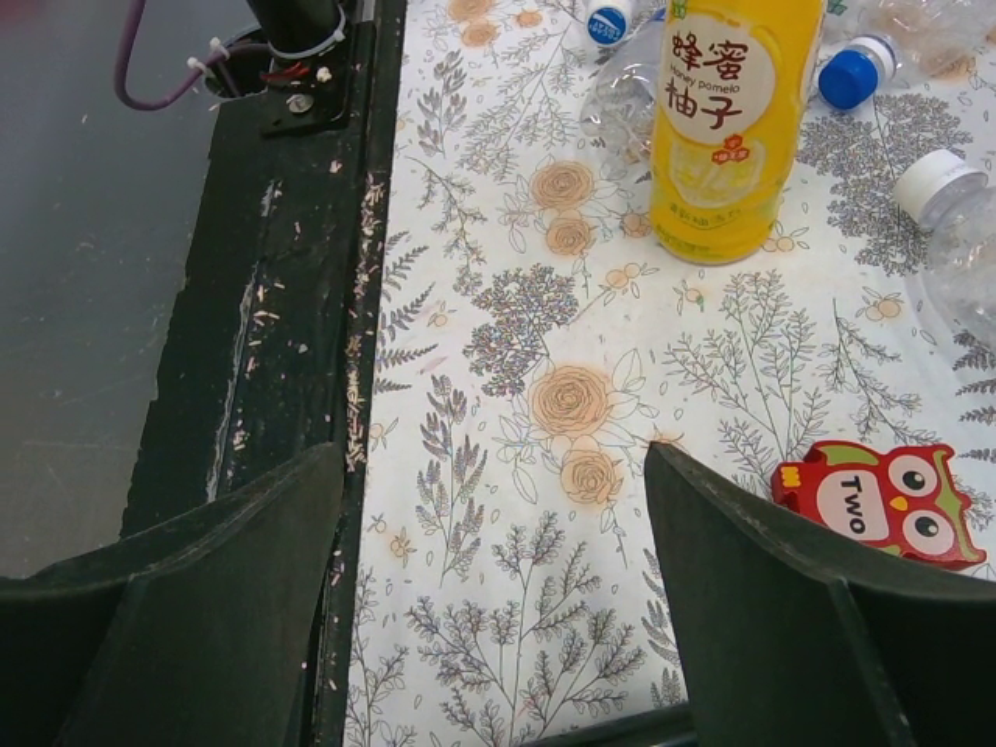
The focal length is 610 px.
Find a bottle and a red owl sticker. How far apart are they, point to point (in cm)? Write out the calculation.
Bottle: at (738, 61), depth ≈ 22.7 cm
Red owl sticker: at (894, 501), depth ≈ 24.4 cm
Offset in the image plane ≈ 18.3 cm
Depth offset = 24.4 − 22.7 = 1.7 cm
Distance = √(offset in the image plane² + depth offset²) = √(18.3² + 1.7²) = 18.4 cm
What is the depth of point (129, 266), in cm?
42.6
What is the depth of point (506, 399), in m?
0.32
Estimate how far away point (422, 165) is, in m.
0.41
